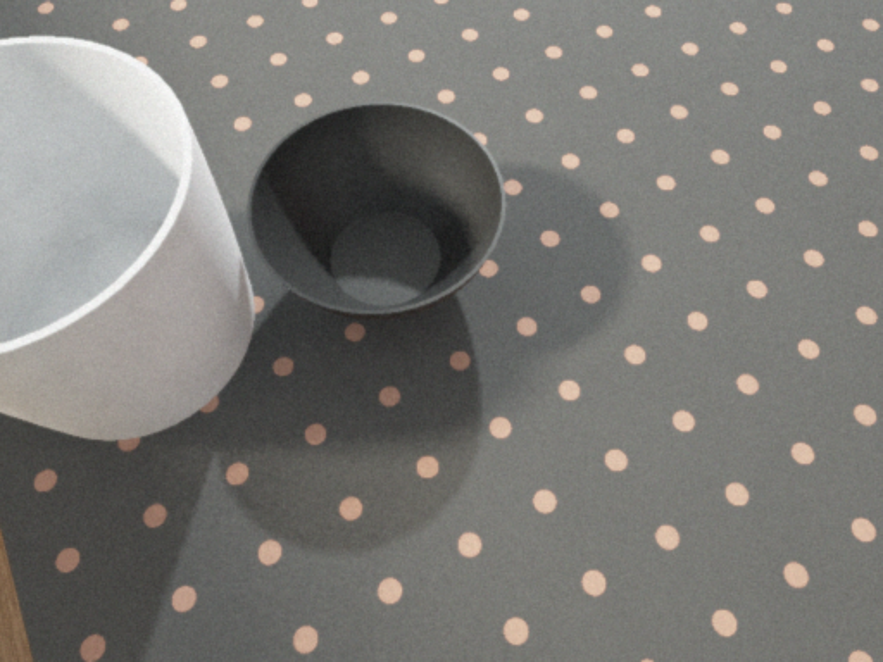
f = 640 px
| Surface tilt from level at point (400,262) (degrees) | 0° |
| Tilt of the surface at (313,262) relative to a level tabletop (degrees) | 53° |
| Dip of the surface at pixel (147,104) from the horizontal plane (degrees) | 88° |
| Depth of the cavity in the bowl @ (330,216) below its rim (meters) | 0.045 m |
